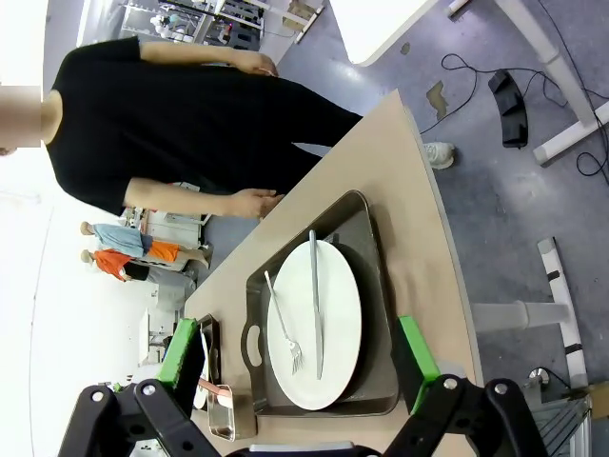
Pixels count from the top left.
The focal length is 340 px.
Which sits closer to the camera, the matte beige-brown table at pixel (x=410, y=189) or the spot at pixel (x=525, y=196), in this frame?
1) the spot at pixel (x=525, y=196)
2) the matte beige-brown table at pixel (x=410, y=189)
2)
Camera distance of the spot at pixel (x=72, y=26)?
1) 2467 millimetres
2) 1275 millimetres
1)
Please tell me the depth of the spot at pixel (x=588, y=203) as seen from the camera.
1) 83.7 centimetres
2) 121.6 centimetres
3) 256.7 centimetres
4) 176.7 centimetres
1)
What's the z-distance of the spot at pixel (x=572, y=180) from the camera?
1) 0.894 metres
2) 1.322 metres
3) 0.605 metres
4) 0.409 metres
1)
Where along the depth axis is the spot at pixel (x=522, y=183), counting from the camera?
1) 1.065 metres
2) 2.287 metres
1)
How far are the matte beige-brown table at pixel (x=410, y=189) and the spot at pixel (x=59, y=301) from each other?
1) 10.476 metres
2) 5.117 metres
2)
